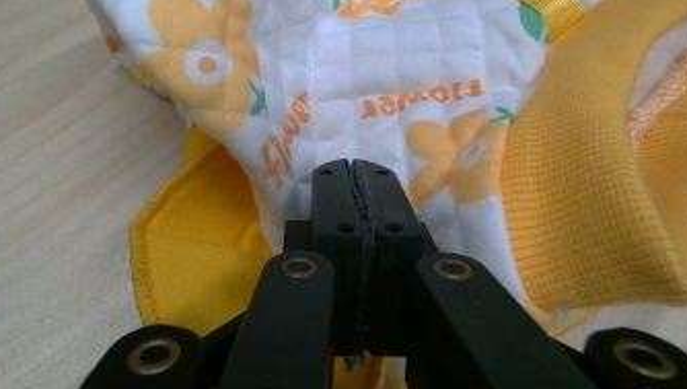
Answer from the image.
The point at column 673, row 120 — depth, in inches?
4.5 inches
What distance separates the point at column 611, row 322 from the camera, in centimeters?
11.2 centimeters
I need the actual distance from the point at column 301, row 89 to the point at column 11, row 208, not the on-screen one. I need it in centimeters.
8.1 centimeters
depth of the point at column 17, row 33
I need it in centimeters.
13.4 centimeters
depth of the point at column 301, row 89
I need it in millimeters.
106 millimeters
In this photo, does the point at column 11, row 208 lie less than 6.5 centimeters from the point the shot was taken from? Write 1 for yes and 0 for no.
0
